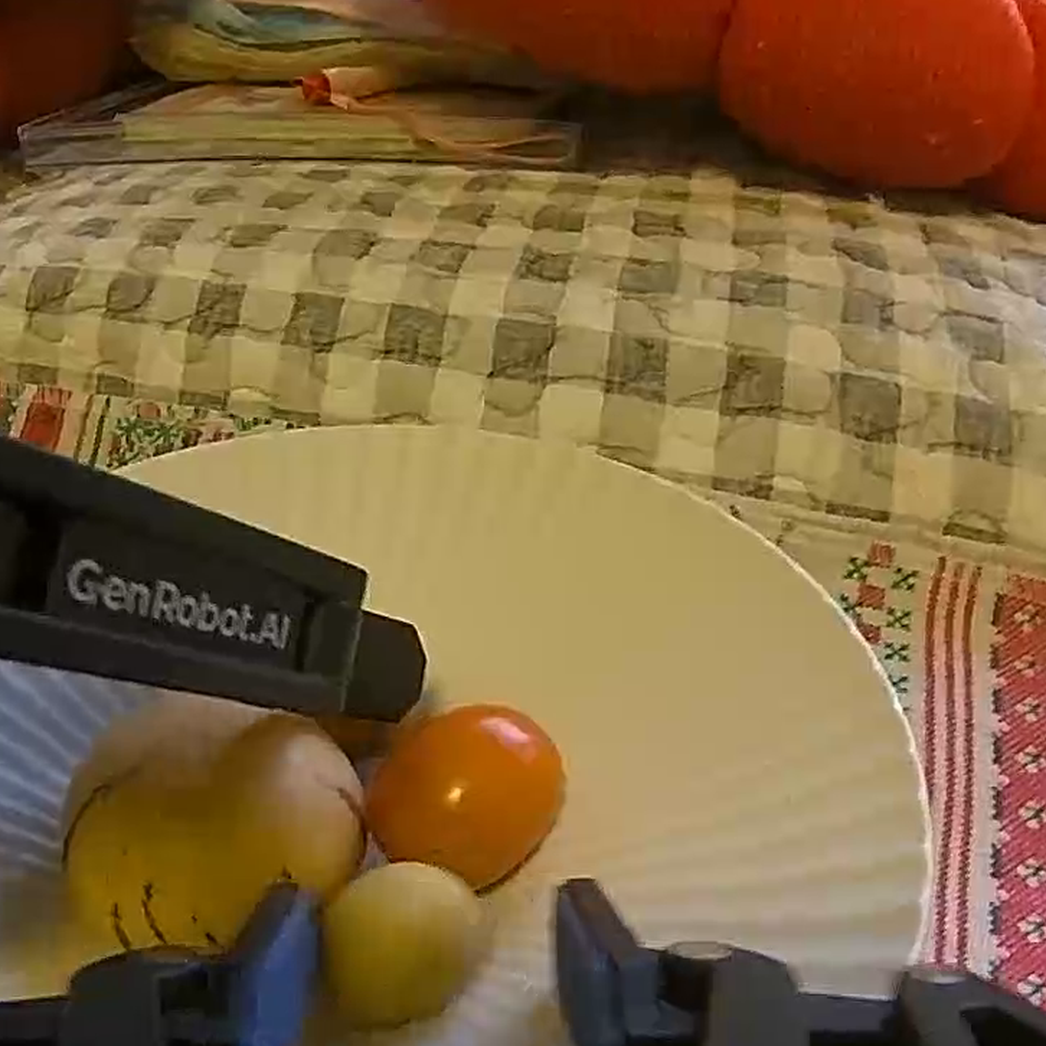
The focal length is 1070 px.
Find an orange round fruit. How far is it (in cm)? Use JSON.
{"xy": [468, 788], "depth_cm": 18.2}
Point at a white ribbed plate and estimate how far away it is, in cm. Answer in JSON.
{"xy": [732, 736], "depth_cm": 18.8}
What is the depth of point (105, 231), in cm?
32.6
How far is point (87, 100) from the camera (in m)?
0.541
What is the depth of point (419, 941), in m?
0.165
